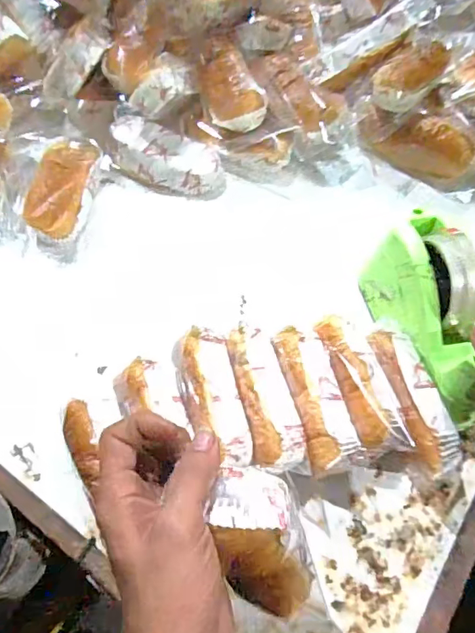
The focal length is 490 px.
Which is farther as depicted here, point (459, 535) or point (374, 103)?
point (374, 103)

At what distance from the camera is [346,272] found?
57.0 cm

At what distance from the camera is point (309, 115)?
57.0 centimetres

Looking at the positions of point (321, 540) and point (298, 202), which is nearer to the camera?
point (321, 540)

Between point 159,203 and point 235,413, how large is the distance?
29.5cm

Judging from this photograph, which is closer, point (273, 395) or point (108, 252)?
point (273, 395)

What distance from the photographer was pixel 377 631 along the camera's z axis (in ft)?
1.31

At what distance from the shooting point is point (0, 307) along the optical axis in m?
0.53

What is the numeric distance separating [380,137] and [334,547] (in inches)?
18.94

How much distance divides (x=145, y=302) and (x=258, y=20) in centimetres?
38.1

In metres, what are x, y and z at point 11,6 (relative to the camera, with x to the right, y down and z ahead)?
(-0.279, -0.383, 0.608)

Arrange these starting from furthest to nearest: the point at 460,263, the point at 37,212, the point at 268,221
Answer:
the point at 268,221 > the point at 37,212 > the point at 460,263

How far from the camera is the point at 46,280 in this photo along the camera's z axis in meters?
0.54

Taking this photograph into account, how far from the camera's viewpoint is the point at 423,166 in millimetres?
614

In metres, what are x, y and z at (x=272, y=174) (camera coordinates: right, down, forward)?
(0.043, -0.176, 0.611)

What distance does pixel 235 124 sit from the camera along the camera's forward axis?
0.58 meters

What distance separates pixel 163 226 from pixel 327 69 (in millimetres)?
304

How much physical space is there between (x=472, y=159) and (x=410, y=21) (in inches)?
7.78

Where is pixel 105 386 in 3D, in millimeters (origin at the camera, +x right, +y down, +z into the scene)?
(-130, 70, 486)

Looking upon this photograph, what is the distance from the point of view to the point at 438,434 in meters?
0.41

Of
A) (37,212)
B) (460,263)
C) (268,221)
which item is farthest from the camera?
(268,221)

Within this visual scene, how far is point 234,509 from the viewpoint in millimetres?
259

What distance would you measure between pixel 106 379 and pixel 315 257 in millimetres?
275
